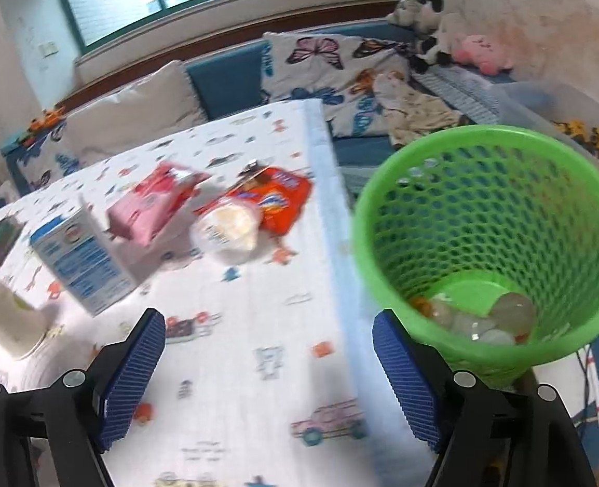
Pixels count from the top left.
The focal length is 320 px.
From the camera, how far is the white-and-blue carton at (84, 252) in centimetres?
24.3cm from the camera.
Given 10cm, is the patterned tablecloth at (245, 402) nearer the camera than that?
no
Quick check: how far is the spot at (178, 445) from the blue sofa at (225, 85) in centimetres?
Best guess: 128.7cm.
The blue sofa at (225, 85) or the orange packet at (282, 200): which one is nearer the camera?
The orange packet is the nearer one.
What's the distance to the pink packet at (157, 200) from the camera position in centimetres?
Maybe 29.2cm.
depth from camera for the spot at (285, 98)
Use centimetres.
I'd say 111.9cm.
